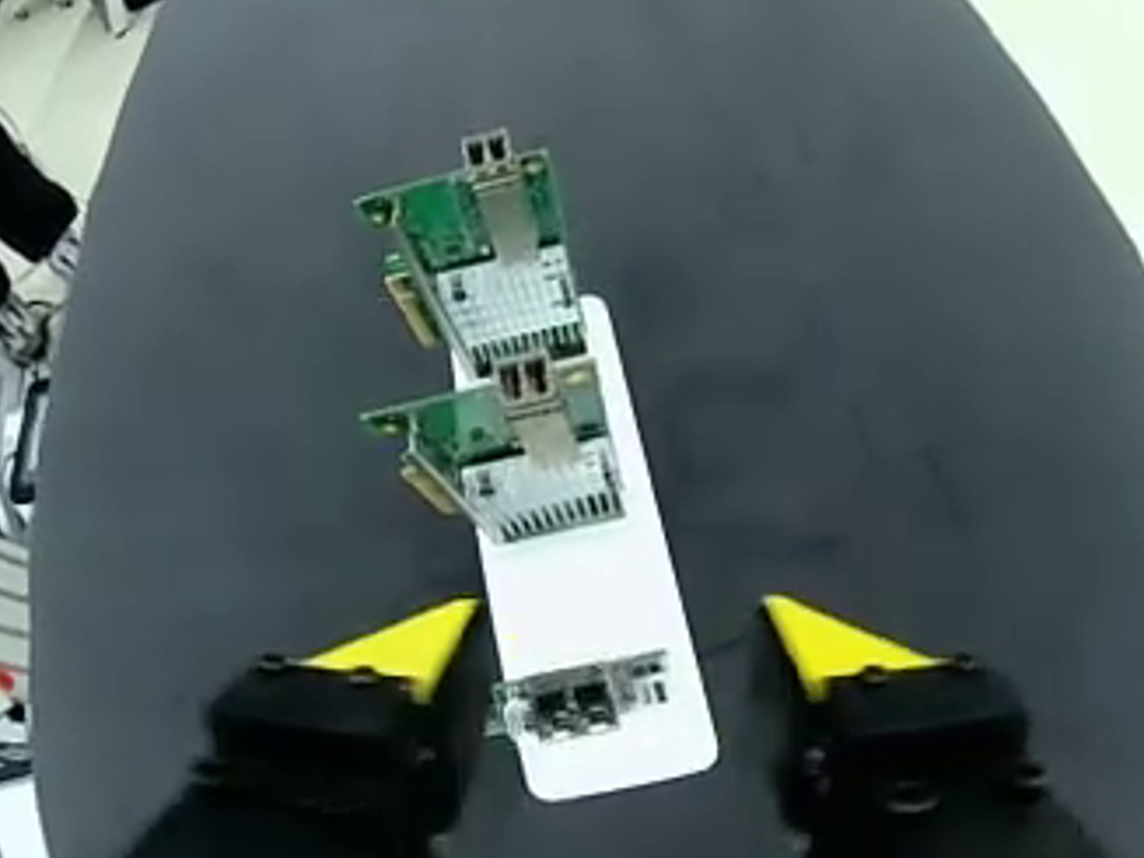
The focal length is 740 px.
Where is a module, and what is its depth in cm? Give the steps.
Position in the image: (481, 278)
Opposite edges: (385, 272), (563, 238)
Size in the image = √((563 − 385)² + (272 − 238)²) = 181 px
True size ≈ 6.6 cm
Distance = focal length × true size / size in the image = 740 × 6.6 / 181 = 27.0 cm
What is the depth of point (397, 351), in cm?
36.4
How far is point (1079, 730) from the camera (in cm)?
25.6
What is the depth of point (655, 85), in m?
0.443
